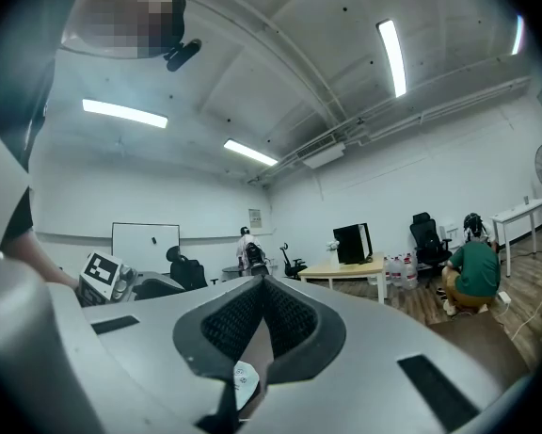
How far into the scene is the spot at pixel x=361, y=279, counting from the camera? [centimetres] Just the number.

277.0

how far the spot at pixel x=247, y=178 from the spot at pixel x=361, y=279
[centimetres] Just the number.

397.9

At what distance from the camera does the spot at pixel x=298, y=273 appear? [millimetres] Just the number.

1842

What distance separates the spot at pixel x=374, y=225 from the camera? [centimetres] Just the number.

268.8

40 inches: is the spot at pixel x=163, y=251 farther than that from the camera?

yep

